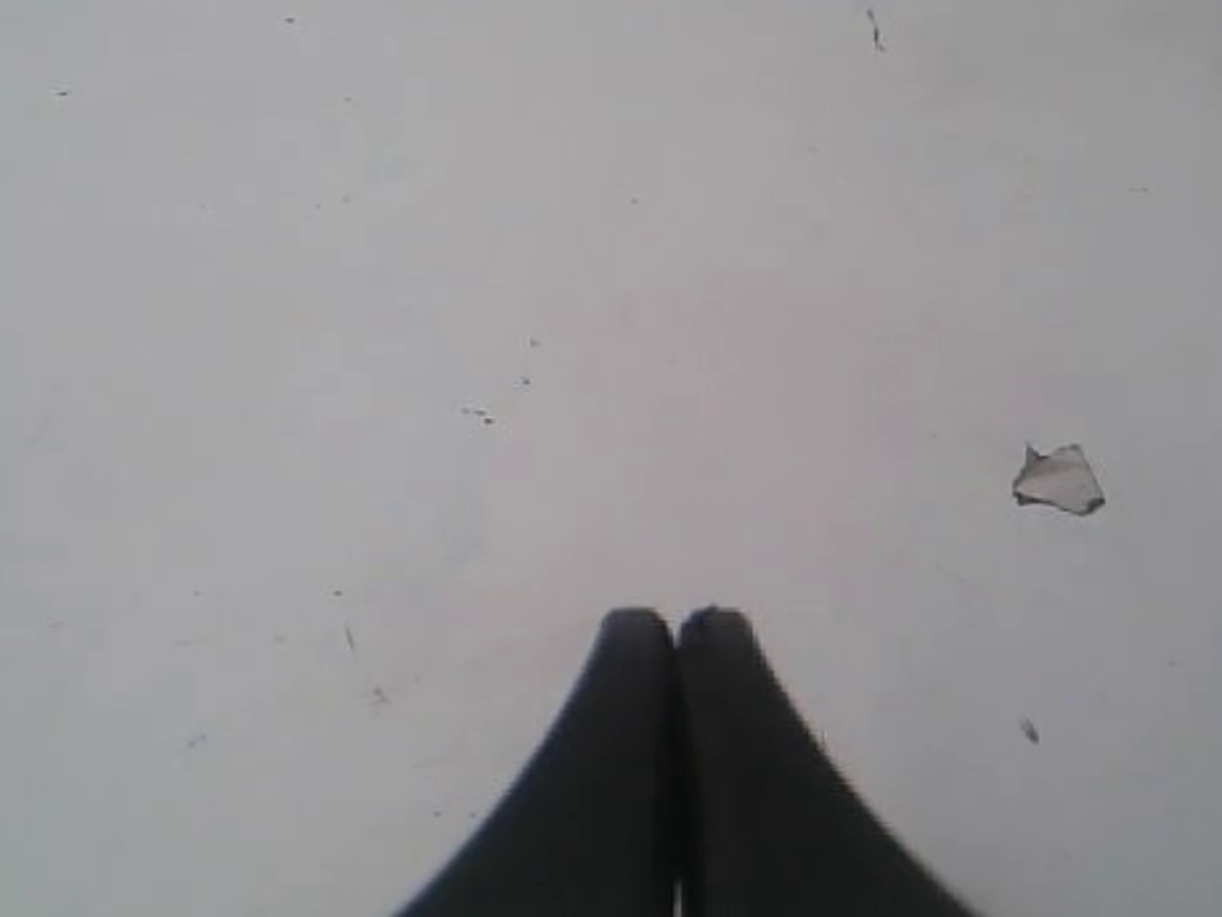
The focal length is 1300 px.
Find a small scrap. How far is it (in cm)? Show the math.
Position in the image: (1058, 475)
Edge pixels: (1013, 479), (1098, 479)
Span in the image = 1098 - 1013 = 85 px
Actual span ~ 2.0 cm
Distance from the camera = focal length * actual span / span in the image = 1300 * 2.0 / 85 = 30.6 cm
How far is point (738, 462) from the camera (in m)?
0.316
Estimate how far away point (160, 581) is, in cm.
28.8
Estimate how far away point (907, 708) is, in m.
0.266
